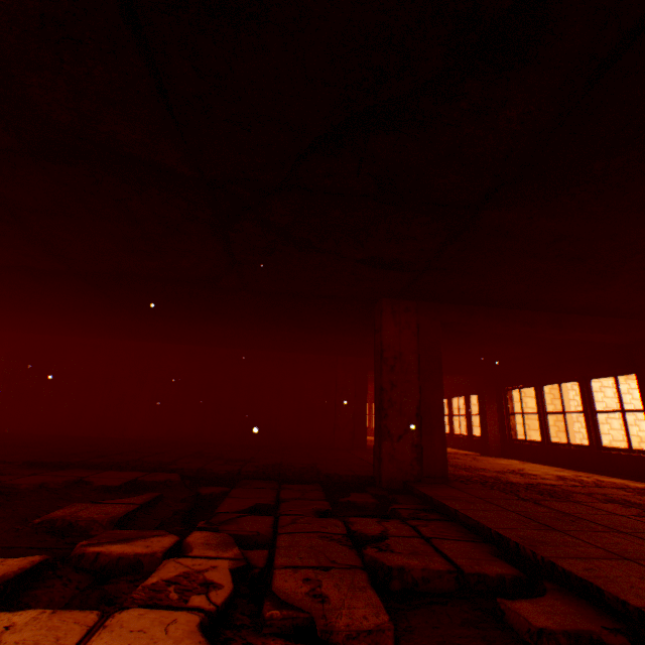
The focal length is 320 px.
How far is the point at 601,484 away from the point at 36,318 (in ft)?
38.5

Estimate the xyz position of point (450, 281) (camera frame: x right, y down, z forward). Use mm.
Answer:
(1776, -564, 4457)

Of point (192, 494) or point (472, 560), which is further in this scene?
point (192, 494)

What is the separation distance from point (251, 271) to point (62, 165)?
2.20 m

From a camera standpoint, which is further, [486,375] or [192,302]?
[486,375]

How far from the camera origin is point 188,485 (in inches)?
157

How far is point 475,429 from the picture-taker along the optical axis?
3966 cm

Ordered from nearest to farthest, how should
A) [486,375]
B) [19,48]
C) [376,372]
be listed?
[19,48] < [376,372] < [486,375]

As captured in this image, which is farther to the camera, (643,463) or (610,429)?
(610,429)

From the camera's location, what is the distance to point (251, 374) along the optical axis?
375 inches

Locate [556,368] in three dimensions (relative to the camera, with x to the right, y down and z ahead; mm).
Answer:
(5736, 1123, 7895)

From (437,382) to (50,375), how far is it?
33.5 ft

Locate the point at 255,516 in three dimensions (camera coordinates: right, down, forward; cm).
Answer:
(-57, 165, 274)

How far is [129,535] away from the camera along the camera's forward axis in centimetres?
200

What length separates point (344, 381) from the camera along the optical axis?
31.9ft

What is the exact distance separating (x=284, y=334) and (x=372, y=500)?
4.74m

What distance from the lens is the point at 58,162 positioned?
2729 millimetres

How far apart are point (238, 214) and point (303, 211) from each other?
2.33ft

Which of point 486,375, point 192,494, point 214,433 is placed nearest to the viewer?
point 192,494

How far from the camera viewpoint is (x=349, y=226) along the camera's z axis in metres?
3.34

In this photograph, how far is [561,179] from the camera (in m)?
2.57

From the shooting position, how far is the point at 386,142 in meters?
2.32

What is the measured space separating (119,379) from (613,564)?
1040 centimetres
